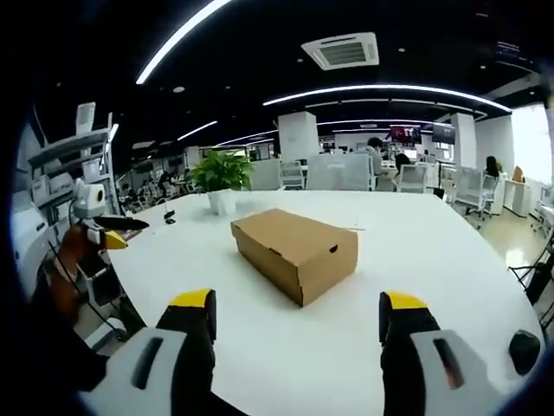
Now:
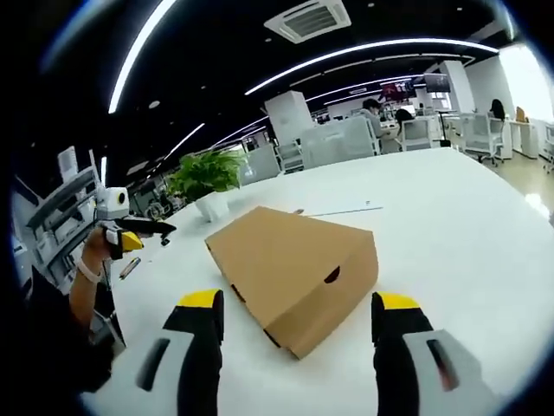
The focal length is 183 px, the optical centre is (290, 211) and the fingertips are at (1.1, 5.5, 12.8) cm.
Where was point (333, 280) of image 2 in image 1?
[333, 251]
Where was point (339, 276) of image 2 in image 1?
[335, 252]
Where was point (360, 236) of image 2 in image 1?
[350, 234]
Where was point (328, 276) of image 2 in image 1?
[331, 248]
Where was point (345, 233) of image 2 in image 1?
[341, 231]
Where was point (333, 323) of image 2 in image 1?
[323, 289]
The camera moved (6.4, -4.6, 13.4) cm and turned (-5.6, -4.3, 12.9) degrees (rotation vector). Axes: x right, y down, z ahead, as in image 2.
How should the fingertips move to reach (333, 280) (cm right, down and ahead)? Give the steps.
In image 1: (333, 251)
Lens distortion: small
Without the rotation = (333, 251) rotated by (5.6, 4.3, -12.9) degrees = (353, 221)
Parallax in y = 221 - 280 = -59 px
Pixels from centre = 221 - 211 = 10 px
Depth = (focal length * move down - pixels from centre * move ahead) / parallax = (183 * (-4.6) - 10 * 13.4) / (-59) = (-841.8 - 134) / (-59) = -975.8 / (-59) = 16.5 cm
Right of the camera ~ 4.2 cm
Down from the camera ~ 6.6 cm
Offset = (right, down, depth) - fingertips = (4.2, 6.6, 16.5) - (1.1, 5.5, 12.8) = (3.1, 1.1, 3.7) cm
Is that point where the fingertips would close? no
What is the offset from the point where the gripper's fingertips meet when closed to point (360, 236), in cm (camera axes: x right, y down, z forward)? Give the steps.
In image 1: (350, 234)
Lens distortion: small
Without the rotation = (350, 234) rotated by (5.6, 4.3, -12.9) degrees = (367, 201)
Parallax in y = 201 - 236 = -35 px
Pixels from centre = 201 - 211 = -10 px
Depth = (focal length * move down - pixels from centre * move ahead) / parallax = (183 * (-4.6) - (-10) * 13.4) / (-35) = (-841.8 - (-134)) / (-35) = -707.8 / (-35) = 20.2 cm
Right of the camera ~ 8.2 cm
Down from the camera ~ 2.8 cm
Offset = (right, down, depth) - fingertips = (8.2, 2.8, 20.2) - (1.1, 5.5, 12.8) = (7.1, -2.7, 7.4) cm
Is that point where the fingertips would close? no
